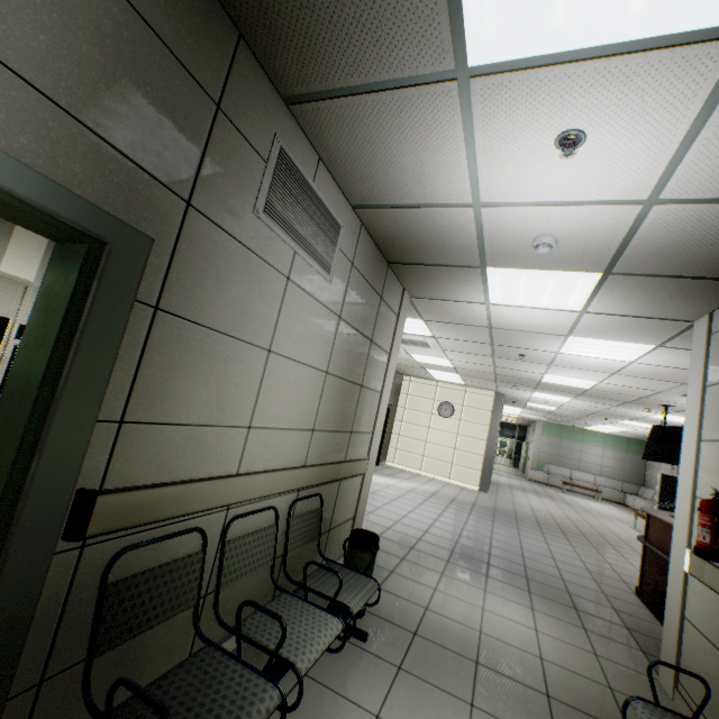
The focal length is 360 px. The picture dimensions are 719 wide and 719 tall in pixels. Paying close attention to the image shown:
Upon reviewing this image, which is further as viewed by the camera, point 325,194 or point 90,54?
point 325,194

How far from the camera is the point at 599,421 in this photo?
46.0ft

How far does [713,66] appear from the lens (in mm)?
1387

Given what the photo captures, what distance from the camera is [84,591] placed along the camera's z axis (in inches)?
56.5

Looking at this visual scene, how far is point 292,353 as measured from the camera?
8.23 ft

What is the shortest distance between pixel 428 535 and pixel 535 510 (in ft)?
20.6

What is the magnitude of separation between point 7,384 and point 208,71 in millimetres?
1505

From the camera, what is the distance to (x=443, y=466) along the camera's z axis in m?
12.3

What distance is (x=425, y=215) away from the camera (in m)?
2.81

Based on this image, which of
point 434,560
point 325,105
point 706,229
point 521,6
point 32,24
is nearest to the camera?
point 32,24

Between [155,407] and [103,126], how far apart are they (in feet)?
3.54

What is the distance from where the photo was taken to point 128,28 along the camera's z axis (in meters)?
1.27

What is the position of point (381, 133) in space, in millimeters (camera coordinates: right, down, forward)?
(127, -1313, 2086)

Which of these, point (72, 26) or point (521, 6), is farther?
point (521, 6)

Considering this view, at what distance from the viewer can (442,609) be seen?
3514mm

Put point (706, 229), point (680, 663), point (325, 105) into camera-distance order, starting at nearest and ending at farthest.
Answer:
point (325, 105) → point (706, 229) → point (680, 663)

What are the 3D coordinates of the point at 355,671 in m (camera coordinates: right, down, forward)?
(-0.03, 2.10, 2.43)

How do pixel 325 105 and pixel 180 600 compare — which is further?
pixel 325 105

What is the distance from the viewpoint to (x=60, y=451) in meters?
1.25

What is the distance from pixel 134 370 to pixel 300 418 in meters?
1.40

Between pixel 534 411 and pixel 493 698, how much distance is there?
14.9 m

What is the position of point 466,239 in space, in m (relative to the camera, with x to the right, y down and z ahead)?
(0.90, -1.01, 3.03)

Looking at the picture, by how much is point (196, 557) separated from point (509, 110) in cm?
271
